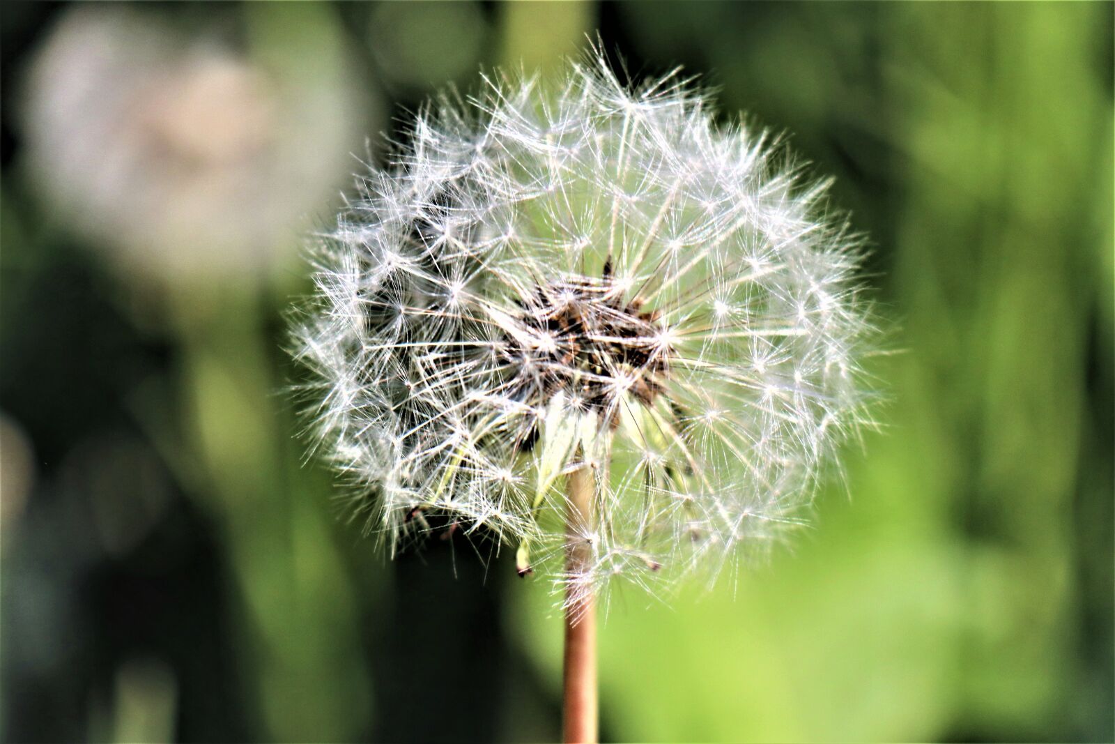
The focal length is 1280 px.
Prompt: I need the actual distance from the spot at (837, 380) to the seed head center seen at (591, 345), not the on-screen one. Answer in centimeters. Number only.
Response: 2.5

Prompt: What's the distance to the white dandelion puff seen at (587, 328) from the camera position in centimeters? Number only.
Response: 9.3

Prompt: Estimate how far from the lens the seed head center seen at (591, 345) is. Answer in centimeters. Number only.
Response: 9.3

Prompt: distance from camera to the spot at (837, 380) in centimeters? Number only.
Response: 10.6

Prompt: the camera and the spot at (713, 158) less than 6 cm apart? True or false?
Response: false

